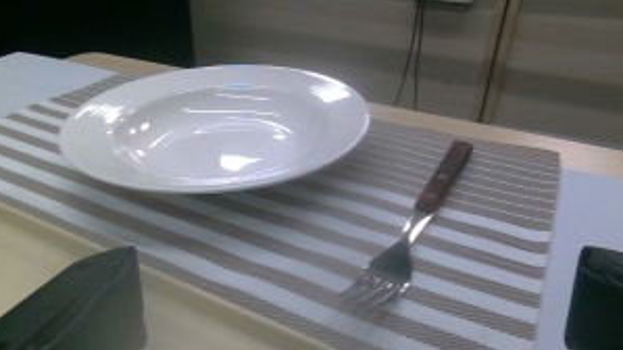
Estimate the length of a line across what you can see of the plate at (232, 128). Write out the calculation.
Actual size: about 20.2 cm
Edge pixels: (59, 142), (368, 116)
Size in pixels = sqrt((368 - 59)^2 + (142 - 116)^2) = 310 px
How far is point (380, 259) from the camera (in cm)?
24.6
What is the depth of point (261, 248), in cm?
25.4
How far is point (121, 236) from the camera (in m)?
0.263
